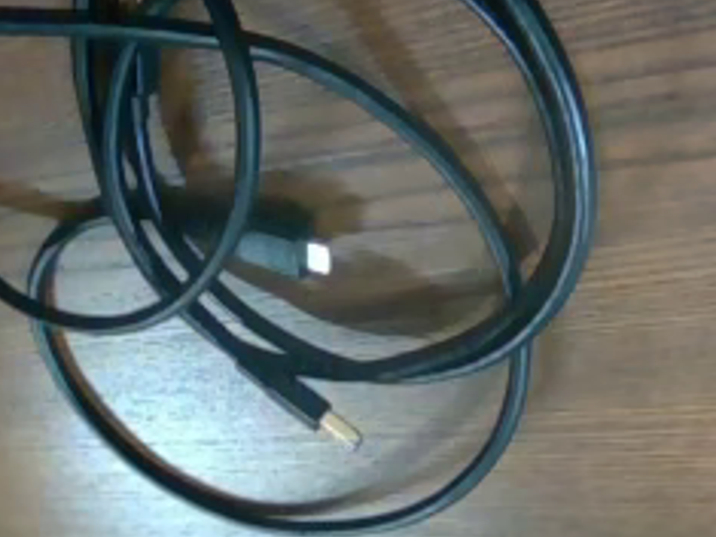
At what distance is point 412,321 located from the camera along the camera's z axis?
0.28 m

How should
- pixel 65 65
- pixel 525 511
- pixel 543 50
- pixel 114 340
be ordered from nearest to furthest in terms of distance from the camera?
pixel 543 50 → pixel 65 65 → pixel 525 511 → pixel 114 340

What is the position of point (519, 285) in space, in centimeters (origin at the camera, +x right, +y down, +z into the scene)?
(4.1, 0.5, 25.6)

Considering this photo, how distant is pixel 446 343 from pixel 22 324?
0.16m

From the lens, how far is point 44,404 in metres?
0.35

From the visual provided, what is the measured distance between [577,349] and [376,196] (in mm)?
67

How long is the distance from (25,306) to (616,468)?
182mm

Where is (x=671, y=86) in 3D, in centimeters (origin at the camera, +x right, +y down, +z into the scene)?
(6.8, -3.9, 22.2)

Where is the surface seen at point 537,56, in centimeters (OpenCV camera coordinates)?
(3.6, -4.2, 20.7)

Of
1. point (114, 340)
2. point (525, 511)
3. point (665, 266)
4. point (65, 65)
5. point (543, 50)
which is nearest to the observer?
point (543, 50)

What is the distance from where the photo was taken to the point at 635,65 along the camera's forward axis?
0.22 meters

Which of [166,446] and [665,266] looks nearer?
[665,266]

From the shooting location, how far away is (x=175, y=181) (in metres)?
0.28

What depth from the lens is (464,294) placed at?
26.7 centimetres

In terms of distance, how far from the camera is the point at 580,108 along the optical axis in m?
0.21

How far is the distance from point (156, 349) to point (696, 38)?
18.7 cm

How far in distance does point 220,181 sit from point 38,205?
6.7 centimetres

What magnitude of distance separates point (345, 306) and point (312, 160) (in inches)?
1.77

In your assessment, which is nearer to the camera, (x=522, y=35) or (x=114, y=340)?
(x=522, y=35)

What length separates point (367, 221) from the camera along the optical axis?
26.6 cm

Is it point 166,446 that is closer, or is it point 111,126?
point 111,126

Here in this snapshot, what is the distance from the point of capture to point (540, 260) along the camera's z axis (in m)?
0.24

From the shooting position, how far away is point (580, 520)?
0.962 feet
